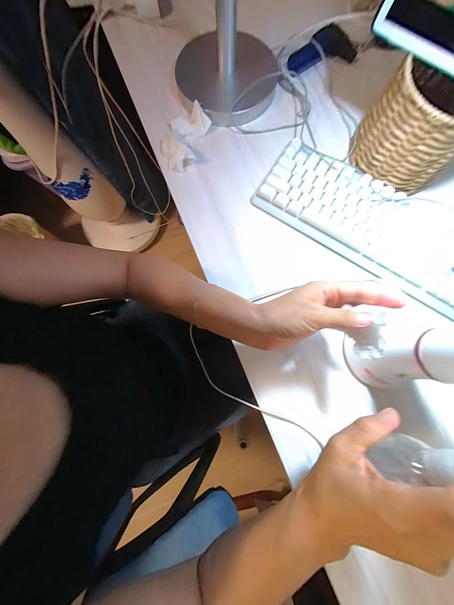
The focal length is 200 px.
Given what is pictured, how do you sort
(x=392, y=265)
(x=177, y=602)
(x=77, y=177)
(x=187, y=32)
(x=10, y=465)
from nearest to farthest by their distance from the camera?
(x=10, y=465) → (x=177, y=602) → (x=392, y=265) → (x=187, y=32) → (x=77, y=177)

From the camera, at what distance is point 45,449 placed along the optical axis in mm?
166

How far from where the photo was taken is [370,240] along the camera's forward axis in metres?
0.301

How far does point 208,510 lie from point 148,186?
1088 mm

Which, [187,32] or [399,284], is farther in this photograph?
[187,32]

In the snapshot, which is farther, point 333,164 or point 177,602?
point 333,164

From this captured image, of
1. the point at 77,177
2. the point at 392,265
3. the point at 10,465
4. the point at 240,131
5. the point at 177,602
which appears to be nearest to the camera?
the point at 10,465

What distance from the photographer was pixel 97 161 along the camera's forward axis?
0.727 m

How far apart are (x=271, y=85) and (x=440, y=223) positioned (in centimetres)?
36.4

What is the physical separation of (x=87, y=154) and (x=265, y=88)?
0.665 meters

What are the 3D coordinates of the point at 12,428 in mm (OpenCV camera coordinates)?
(-162, 95, 152)

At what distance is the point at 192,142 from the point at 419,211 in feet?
1.249

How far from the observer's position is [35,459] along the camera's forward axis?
157 mm

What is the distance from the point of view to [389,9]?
0.232 metres

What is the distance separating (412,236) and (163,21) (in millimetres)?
624

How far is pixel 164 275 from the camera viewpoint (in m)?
0.260

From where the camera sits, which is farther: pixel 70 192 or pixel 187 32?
pixel 70 192

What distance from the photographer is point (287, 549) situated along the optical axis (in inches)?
7.11

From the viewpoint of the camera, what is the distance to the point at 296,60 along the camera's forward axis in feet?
1.176

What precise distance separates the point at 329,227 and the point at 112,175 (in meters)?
0.866

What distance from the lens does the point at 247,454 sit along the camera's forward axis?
939mm

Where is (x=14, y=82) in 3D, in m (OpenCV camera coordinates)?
(-0.513, -0.532, 0.487)

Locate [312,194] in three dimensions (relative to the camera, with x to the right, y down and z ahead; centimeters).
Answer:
(13.2, -16.6, 31.1)
